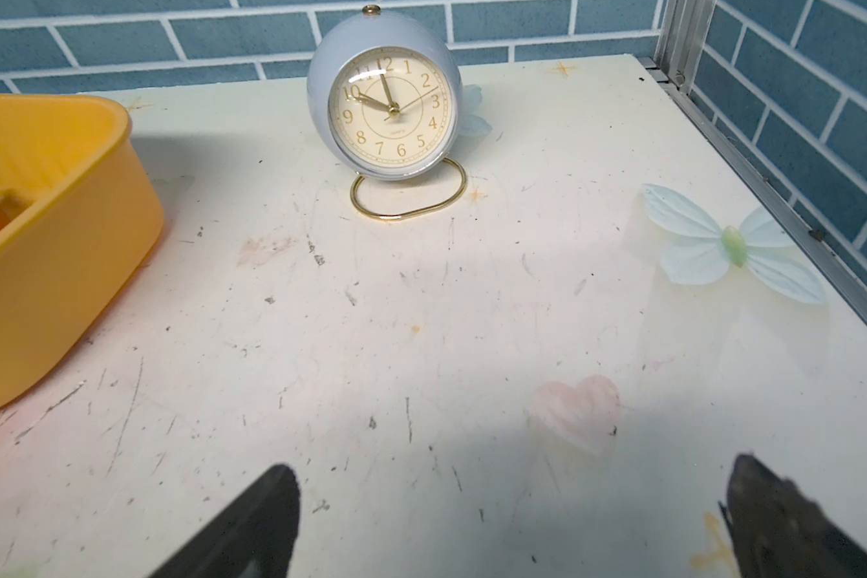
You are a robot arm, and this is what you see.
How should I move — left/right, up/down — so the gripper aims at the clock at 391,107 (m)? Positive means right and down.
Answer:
[-0.062, -0.034]
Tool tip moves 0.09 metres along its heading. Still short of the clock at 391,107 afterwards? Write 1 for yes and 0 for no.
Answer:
1
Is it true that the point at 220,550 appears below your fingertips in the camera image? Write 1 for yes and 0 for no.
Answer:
1
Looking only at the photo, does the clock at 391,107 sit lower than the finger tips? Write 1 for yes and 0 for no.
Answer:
0
